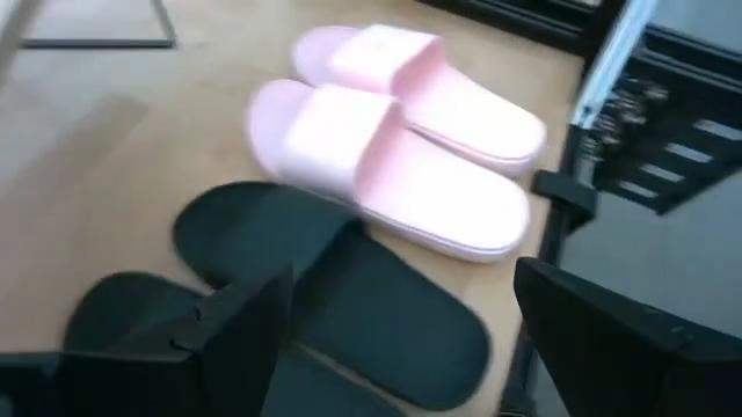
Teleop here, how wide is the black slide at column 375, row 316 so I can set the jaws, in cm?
About 8.6 centimeters.
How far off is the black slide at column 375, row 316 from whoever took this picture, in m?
About 0.256 meters.
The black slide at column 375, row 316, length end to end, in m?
About 0.233 meters.
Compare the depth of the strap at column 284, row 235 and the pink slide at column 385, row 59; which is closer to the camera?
The strap.
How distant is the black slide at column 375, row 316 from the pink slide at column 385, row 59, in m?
About 0.214 meters.
